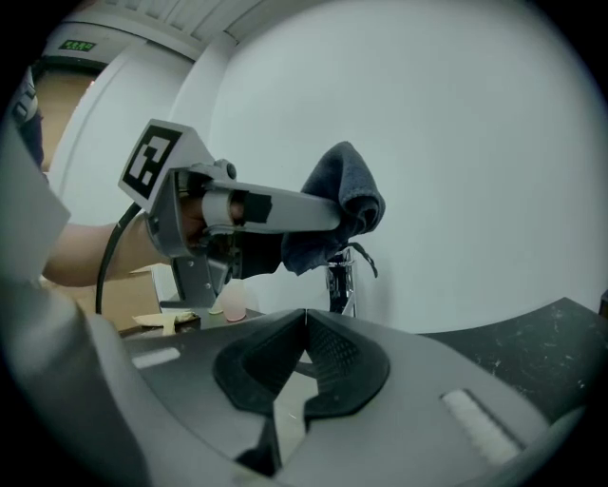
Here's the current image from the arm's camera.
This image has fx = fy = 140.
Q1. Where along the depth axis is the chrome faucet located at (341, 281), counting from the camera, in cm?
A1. The chrome faucet located at (341, 281) sits about 18.2 cm away.

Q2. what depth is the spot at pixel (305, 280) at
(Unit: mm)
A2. The camera is 305 mm from the spot at pixel (305, 280).

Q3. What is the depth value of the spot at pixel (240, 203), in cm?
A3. 10.4 cm or so.

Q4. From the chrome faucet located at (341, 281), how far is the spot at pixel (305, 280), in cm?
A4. It's about 13.6 cm.

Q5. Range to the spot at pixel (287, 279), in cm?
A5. Approximately 32.7 cm.

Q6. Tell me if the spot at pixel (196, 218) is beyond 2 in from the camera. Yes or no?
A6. Yes

